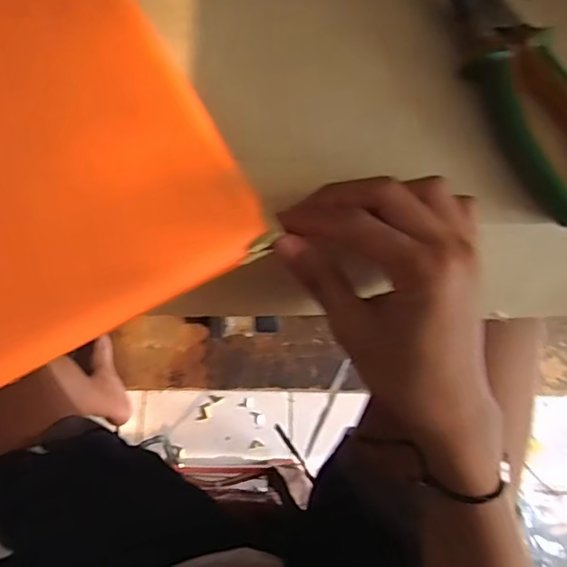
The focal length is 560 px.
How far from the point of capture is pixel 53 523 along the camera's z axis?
0.475 meters

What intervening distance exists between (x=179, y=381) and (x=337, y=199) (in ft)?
2.963

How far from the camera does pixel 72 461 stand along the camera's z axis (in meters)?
0.496

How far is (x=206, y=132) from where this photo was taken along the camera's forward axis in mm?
288

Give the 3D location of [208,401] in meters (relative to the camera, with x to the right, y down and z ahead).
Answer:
(-0.161, 0.241, 1.118)

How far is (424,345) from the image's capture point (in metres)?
0.273

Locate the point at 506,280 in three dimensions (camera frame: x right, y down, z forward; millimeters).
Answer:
(127, -1, 357)

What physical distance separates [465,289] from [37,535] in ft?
1.398

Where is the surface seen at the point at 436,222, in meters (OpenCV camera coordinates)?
(0.069, -0.029, 0.281)

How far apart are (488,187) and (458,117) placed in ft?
0.141

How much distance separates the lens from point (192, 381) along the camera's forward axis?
1120mm

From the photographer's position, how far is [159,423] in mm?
1089

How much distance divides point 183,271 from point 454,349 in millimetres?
134

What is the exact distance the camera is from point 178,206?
10.97 inches

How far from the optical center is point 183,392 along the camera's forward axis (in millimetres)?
1114

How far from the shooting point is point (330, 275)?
0.913 feet

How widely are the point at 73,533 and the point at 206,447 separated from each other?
2.049 feet
